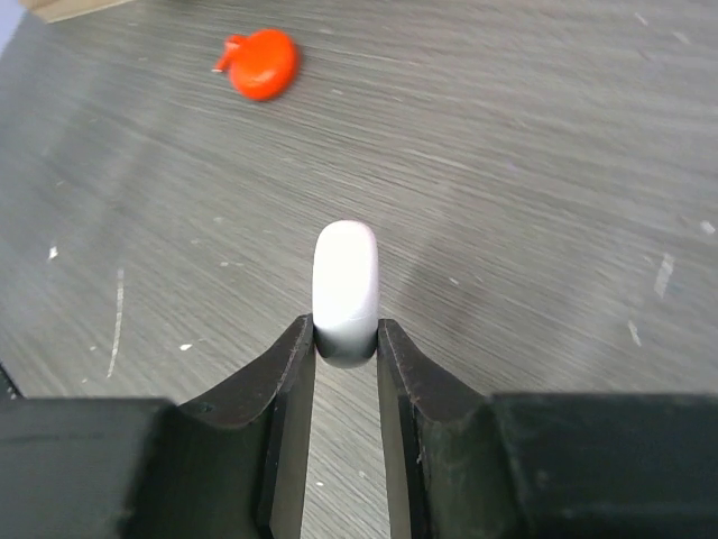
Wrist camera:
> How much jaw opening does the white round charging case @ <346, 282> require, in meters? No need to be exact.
0.02 m.
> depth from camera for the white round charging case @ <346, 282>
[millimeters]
130 mm.
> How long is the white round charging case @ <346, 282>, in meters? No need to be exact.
0.05 m.
